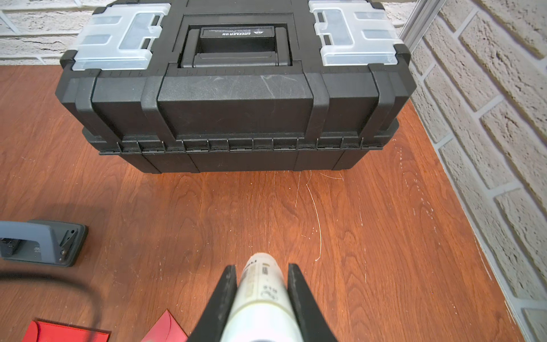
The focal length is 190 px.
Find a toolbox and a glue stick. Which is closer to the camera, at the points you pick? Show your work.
Toolbox: pixel (234, 104), depth ≈ 20.6 cm
Glue stick: pixel (261, 293), depth ≈ 6.3 cm
Comparison: 6.3 < 20.6
Closer to the camera: glue stick
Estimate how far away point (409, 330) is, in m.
0.248
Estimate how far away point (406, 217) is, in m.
0.310
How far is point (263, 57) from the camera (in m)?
0.210
